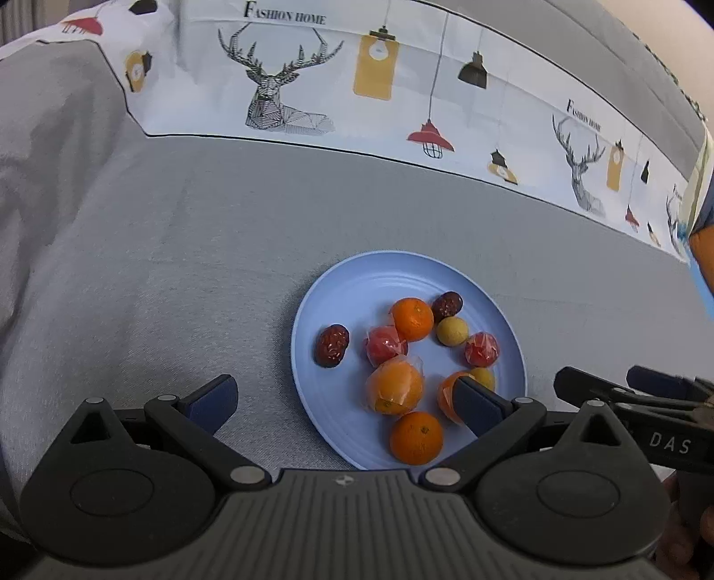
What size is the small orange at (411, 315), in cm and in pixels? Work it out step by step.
Physical size: about 3.5 cm
Edge pixels: (403, 298), (423, 338)
Apparent size = sqrt((423 - 403)^2 + (338 - 298)^2) = 45 px
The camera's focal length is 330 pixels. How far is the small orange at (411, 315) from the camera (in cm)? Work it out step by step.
Distance from the camera = focal length * physical size / apparent size = 330 * 3.5 / 45 = 25.7 cm
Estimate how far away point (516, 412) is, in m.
0.084
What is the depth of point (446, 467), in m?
0.063
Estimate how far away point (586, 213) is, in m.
0.532
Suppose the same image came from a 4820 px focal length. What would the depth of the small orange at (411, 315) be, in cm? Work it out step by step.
Distance from the camera = focal length * physical size / apparent size = 4820 * 3.5 / 45 = 374.9 cm
